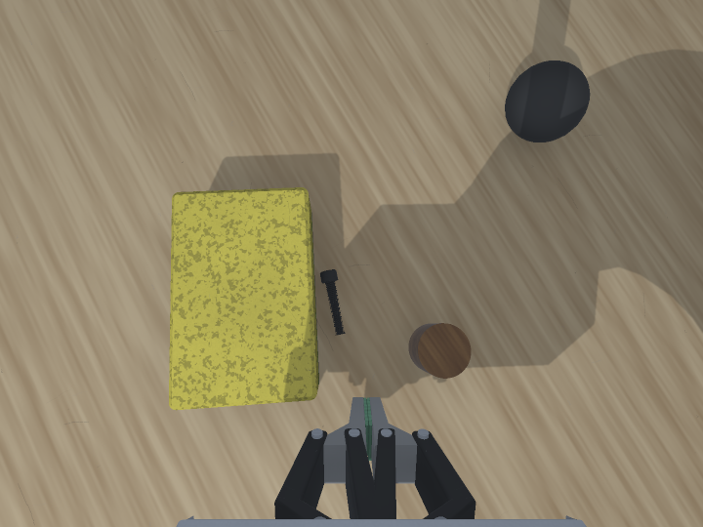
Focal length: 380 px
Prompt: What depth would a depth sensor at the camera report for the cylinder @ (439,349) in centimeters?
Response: Relative to the camera, the cylinder @ (439,349) sits at a depth of 18.9 centimetres.

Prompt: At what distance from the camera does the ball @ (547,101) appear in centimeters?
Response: Seen from the camera, the ball @ (547,101) lies at a depth of 19.7 centimetres.

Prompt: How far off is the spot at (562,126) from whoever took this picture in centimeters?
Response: Along the camera's viewing axis, the spot at (562,126) is 20.4 centimetres out.

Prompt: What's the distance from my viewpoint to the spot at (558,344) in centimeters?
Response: Looking through the camera, the spot at (558,344) is about 21.5 centimetres away.

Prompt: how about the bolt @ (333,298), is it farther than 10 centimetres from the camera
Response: Yes

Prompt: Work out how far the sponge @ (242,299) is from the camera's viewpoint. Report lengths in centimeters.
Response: Judging by eye, the sponge @ (242,299) is 17.5 centimetres from the camera.

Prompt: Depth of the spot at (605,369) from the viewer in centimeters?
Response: The spot at (605,369) lies at roughly 21.5 centimetres from the camera.

